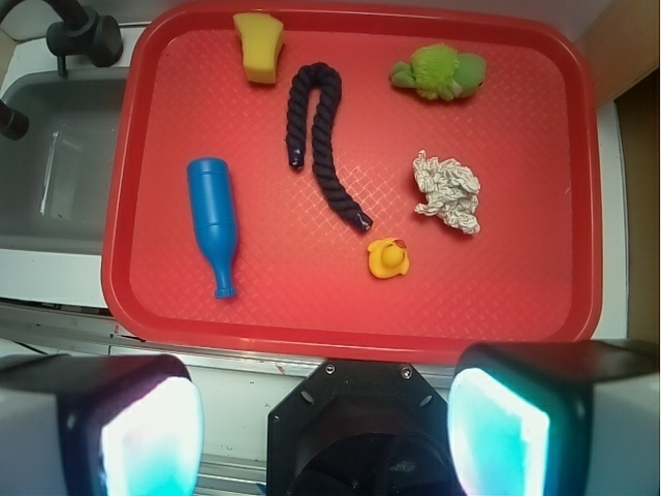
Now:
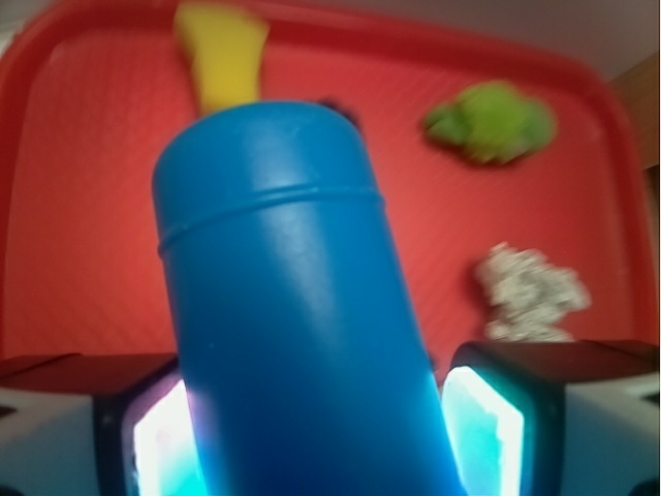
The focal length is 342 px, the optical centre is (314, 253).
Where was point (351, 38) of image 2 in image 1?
[344, 21]
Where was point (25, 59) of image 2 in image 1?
[154, 47]
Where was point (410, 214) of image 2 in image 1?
[373, 135]
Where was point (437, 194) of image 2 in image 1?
[395, 123]
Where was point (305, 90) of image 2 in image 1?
[311, 58]
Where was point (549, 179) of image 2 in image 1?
[495, 113]
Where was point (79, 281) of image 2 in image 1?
[181, 166]
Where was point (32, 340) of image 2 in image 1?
[157, 195]
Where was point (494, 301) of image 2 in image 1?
[420, 190]
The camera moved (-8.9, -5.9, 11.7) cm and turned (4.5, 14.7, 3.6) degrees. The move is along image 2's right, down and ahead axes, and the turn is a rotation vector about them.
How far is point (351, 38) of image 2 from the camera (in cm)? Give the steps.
Same point in image 1: (344, 21)
Lens distortion: too large to triangulate
Depth: about 20.3 cm
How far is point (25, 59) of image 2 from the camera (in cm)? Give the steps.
Same point in image 1: (154, 47)
Lens distortion: too large to triangulate
Depth: about 16.0 cm
